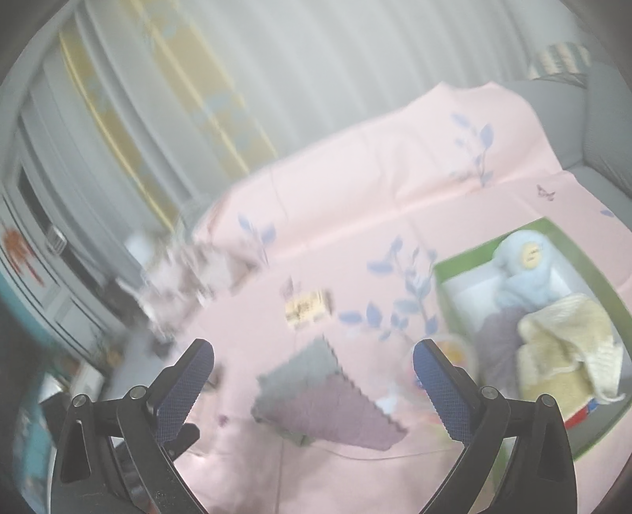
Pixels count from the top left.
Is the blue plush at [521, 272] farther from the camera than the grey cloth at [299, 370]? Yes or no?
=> no
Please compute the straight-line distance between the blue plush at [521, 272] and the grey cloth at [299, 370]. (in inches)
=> 13
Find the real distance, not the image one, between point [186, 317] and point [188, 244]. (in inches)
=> 8
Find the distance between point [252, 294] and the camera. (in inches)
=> 21
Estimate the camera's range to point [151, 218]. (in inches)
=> 42
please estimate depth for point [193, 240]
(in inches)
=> 23
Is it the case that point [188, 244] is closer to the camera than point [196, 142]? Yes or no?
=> yes
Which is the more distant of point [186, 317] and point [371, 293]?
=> point [186, 317]
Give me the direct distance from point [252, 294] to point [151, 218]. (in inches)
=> 38
